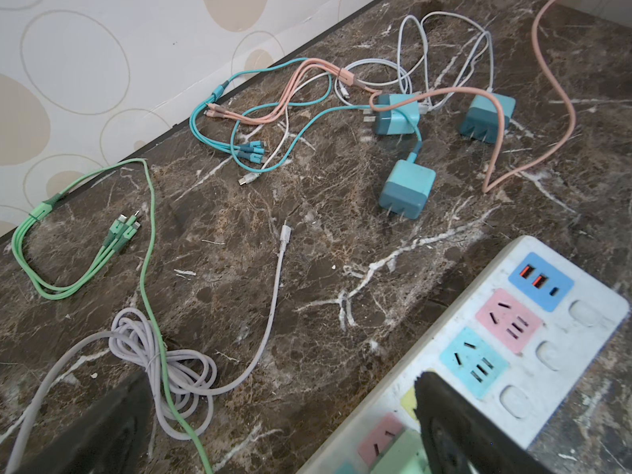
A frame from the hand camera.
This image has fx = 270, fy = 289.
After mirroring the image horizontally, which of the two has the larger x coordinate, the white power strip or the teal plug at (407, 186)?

The teal plug

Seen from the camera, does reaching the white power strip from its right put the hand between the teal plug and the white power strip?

No

